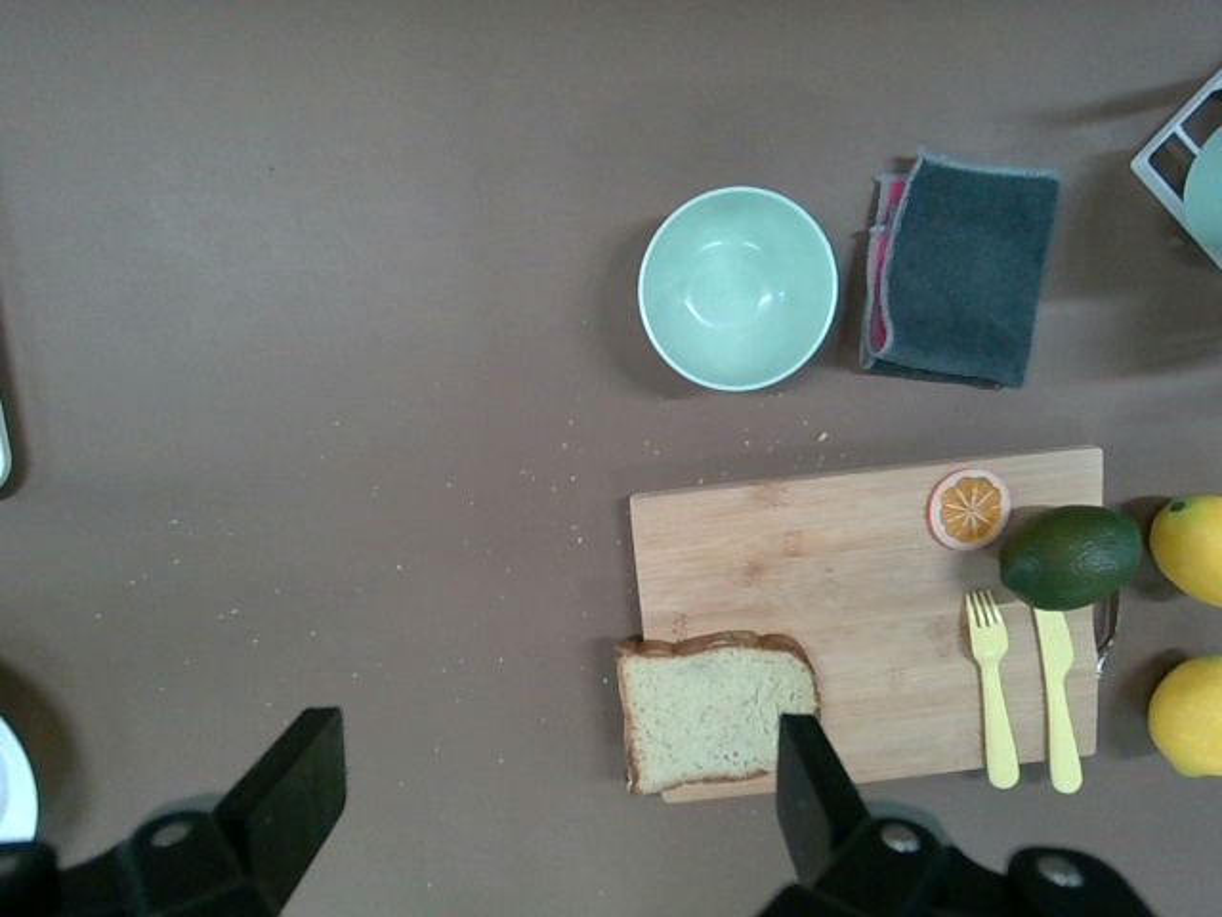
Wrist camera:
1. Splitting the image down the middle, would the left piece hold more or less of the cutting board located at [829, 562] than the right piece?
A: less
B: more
A
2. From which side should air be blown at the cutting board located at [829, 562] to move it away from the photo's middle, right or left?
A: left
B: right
A
